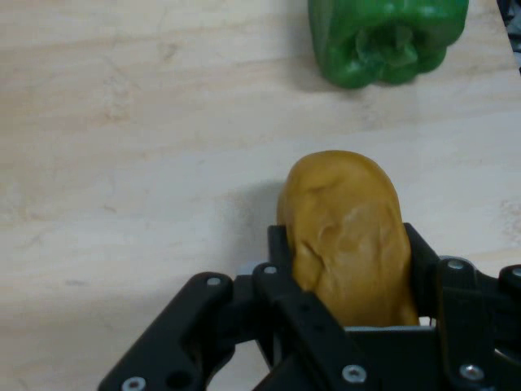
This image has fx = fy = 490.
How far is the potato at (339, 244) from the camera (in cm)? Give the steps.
Physical size ≈ 4.0 cm
Opposite edges: (292, 257), (405, 228)
Size in the image = √((405 − 292)² + (257 − 228)²) = 117 px
Distance = focal length × physical size ÷ size in the image = 490 × 4.0 ÷ 117 = 16.8 cm
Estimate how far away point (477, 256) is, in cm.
23.6
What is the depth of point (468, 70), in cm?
26.5
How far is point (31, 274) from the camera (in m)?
0.224
